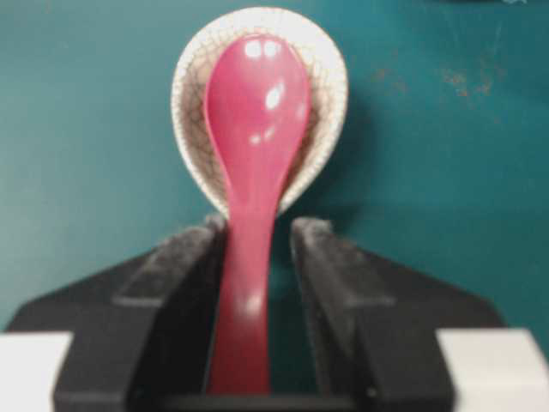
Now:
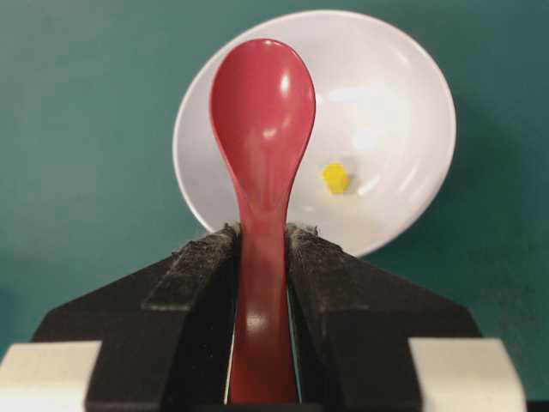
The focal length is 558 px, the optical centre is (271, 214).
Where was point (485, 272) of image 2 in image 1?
out of view
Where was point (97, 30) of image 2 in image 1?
out of view
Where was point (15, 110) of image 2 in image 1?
out of view
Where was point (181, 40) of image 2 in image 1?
out of view
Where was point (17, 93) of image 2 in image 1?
out of view
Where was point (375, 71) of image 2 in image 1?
out of view
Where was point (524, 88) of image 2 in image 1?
out of view
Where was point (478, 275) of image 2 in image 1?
out of view
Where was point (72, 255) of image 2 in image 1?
out of view
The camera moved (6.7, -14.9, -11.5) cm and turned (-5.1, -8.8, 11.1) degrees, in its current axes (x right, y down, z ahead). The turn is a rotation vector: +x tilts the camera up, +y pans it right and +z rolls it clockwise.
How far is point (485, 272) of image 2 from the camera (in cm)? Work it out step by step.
Match in image 1: out of view, so can't triangulate
Depth by eye ~ 32.0 cm
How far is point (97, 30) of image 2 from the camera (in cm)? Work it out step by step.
Match in image 1: out of view, so can't triangulate
Depth by eye ~ 45.5 cm
